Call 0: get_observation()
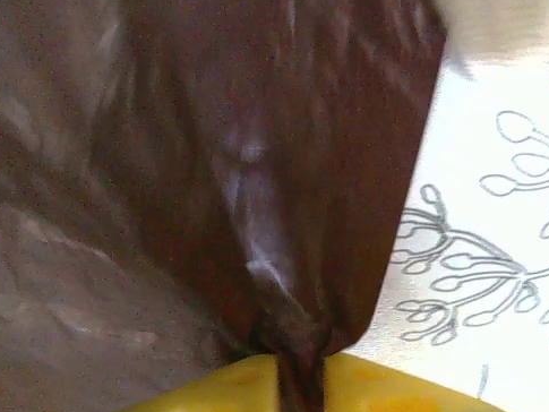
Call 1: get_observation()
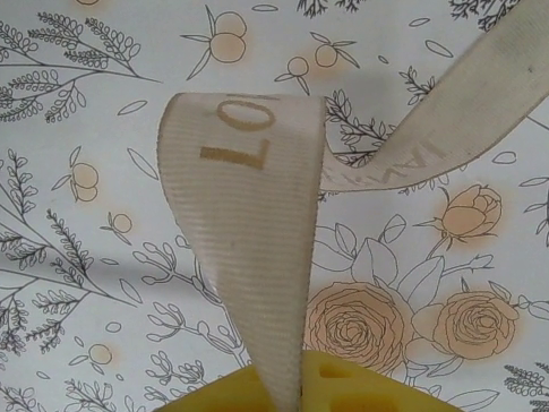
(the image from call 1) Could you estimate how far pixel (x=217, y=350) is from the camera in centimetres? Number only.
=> 16.4
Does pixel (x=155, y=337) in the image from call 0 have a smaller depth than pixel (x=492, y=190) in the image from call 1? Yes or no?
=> Yes.
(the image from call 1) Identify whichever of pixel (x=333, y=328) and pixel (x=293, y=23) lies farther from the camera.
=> pixel (x=333, y=328)
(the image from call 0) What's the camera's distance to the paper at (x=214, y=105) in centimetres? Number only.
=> 6.7
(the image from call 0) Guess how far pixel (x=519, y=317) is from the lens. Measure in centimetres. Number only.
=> 7.9
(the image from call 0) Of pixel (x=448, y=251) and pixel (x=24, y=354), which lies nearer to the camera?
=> pixel (x=448, y=251)
